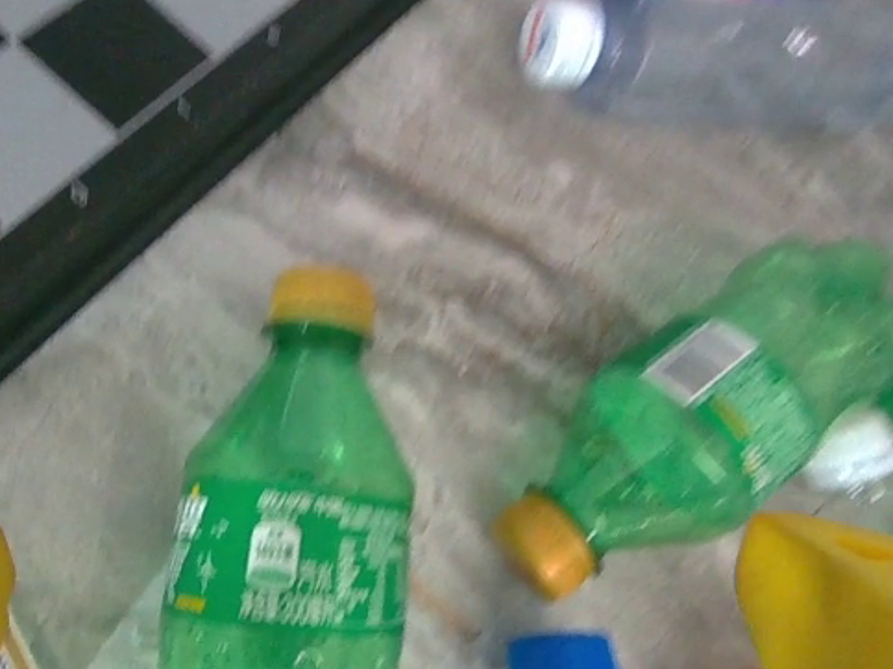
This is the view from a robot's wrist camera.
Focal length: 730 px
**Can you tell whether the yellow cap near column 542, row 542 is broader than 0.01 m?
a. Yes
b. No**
a

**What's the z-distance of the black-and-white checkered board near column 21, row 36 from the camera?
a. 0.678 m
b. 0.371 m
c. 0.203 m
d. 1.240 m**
c

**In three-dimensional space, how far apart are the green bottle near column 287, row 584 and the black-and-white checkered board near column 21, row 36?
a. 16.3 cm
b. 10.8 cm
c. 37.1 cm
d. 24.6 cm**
a

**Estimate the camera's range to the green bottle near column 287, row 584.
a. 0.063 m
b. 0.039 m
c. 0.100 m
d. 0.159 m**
d

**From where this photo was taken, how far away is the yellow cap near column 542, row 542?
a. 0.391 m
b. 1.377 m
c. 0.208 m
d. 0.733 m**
c

